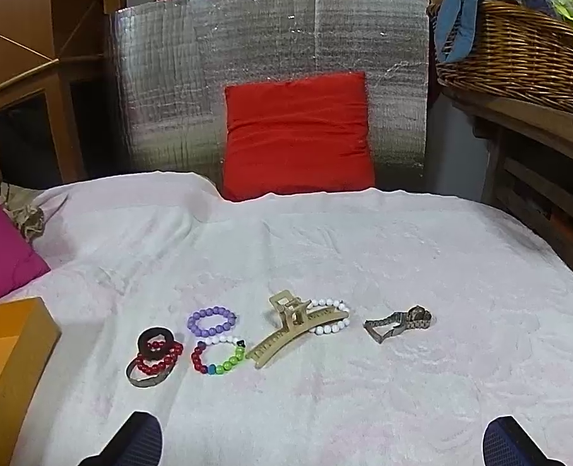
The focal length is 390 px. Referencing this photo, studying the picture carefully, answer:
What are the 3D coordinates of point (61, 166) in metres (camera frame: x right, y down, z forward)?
(-0.699, -0.234, 1.057)

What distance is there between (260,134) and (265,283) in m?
0.618

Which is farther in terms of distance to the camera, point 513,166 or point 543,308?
point 513,166

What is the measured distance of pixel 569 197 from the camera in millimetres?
763

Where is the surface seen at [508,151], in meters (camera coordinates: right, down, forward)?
(0.702, -0.290, 1.090)

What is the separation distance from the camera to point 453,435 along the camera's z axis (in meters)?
0.292

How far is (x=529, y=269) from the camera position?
0.537 metres

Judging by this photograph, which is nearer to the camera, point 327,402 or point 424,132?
point 327,402

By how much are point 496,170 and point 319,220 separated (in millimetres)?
759

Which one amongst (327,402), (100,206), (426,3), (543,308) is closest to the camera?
(327,402)

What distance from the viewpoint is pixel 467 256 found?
587mm

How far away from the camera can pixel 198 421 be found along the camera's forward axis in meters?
0.336

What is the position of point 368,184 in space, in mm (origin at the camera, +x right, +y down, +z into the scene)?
(214, -133, 1014)

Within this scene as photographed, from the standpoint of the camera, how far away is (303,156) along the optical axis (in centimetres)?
100.9

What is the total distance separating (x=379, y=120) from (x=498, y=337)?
0.884 m

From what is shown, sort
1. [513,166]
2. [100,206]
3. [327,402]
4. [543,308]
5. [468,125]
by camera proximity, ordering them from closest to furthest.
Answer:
[327,402] → [543,308] → [100,206] → [513,166] → [468,125]

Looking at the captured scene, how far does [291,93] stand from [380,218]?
0.539 m

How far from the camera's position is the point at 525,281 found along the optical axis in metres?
0.507

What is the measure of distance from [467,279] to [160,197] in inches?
25.22

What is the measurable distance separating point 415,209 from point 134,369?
0.617m

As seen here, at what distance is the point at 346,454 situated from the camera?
0.953 ft

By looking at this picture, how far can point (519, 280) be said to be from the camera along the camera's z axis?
0.512m
